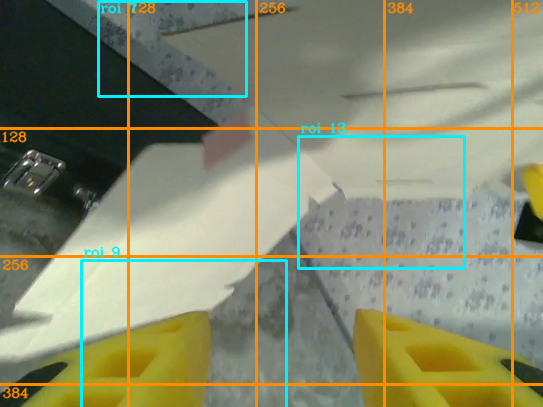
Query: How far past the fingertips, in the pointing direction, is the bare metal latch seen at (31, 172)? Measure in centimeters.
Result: 15.1
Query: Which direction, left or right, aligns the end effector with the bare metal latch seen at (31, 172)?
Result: left
